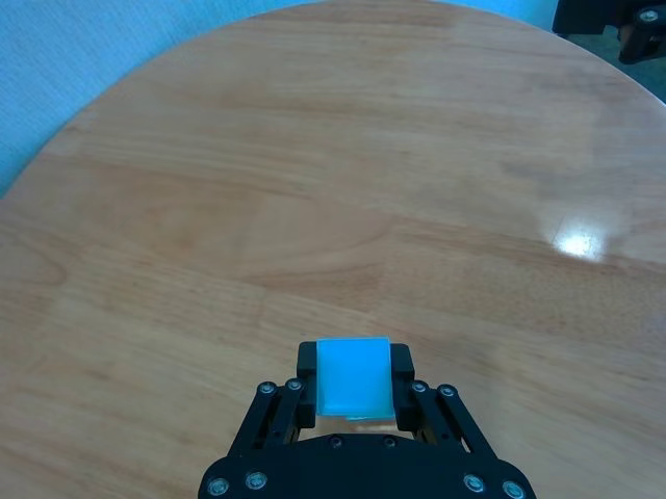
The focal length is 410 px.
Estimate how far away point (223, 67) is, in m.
0.393
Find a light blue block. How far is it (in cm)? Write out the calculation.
Location: (355, 387)
Edges: (355, 339), (355, 418)
Apparent size = 418 - 339 = 79 px
Real size ≈ 3.0 cm
Distance from the camera = focal length × real size / apparent size = 410 × 3.0 / 79 = 15.6 cm
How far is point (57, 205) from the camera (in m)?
0.357
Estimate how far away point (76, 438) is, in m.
0.269
